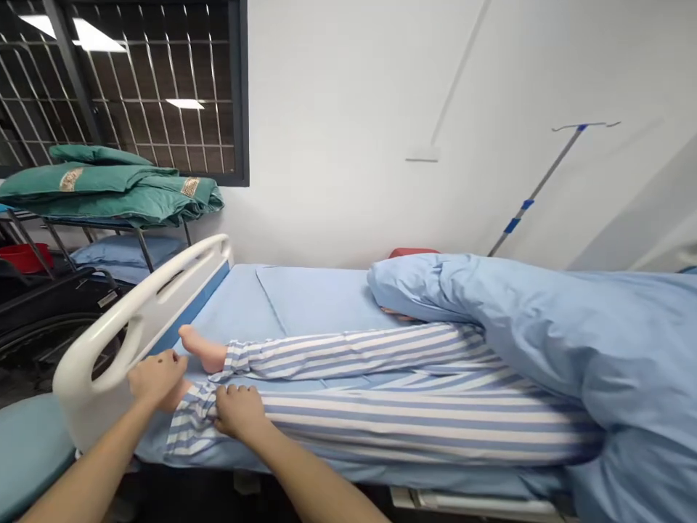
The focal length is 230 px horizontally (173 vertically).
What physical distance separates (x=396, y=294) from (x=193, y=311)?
2.206ft

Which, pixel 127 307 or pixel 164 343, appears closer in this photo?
pixel 127 307

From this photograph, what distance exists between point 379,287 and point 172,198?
1036 mm

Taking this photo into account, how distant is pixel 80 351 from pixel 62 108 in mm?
1954

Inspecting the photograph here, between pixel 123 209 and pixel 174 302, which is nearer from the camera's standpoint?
pixel 174 302

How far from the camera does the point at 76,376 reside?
0.243m

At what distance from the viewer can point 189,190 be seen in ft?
3.076

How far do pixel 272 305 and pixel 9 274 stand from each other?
4.602 feet

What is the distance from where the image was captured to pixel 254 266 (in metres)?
1.059

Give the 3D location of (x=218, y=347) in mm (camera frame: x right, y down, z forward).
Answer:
(-303, 273, 473)

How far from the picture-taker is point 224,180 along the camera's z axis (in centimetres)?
118.7

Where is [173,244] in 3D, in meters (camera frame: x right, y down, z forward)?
(-1.148, -0.148, 1.239)

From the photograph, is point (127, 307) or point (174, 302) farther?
point (174, 302)

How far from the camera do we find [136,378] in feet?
0.940

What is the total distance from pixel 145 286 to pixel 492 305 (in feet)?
2.529

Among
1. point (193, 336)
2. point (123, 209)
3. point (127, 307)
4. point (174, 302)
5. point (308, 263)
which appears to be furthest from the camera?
point (308, 263)

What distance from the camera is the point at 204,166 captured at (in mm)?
1270

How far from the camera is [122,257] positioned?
1.006m

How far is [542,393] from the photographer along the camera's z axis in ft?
1.887

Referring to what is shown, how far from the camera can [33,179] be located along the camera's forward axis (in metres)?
0.642

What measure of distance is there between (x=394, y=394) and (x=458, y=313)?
35.3cm

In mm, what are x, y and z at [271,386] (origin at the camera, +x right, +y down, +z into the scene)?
(-172, 376, 486)

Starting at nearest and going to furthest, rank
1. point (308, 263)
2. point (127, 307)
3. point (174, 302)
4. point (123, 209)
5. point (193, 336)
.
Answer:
1. point (127, 307)
2. point (193, 336)
3. point (174, 302)
4. point (123, 209)
5. point (308, 263)
